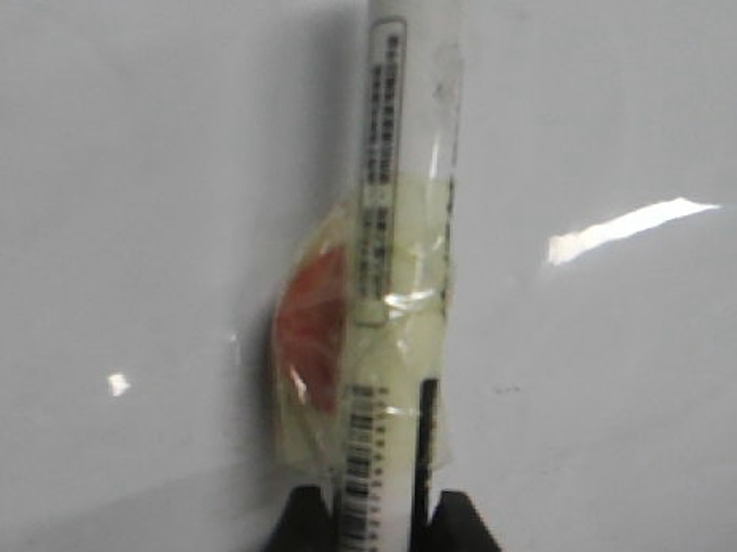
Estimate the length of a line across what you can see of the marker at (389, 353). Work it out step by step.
Real size ≈ 1.3 cm
Endpoints: (343, 350), (440, 357)
Size in the image = √((440 − 343)² + (357 − 350)²) = 97 px
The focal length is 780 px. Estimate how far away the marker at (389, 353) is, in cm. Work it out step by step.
Distance from the camera = focal length × real size / size in the image = 780 × 1.3 / 97 = 10.5 cm
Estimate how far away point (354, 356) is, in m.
0.102
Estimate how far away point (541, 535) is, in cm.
15.9
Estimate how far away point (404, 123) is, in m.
0.101
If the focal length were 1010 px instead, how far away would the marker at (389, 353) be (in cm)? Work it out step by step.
Distance from the camera = focal length × real size / size in the image = 1010 × 1.3 / 97 = 13.5 cm
